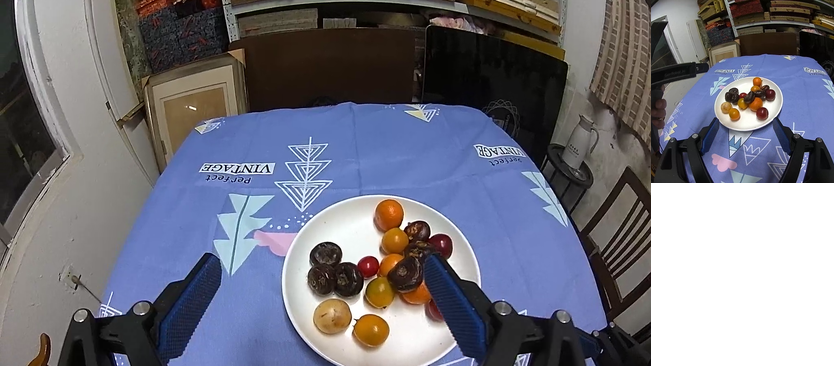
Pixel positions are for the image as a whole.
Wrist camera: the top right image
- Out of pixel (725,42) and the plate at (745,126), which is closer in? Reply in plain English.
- It looks like the plate at (745,126) is nearer.
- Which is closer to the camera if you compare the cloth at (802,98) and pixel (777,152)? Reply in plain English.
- I'd say pixel (777,152).
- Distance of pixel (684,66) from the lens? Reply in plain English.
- Roughly 8.9 centimetres from the viewpoint.
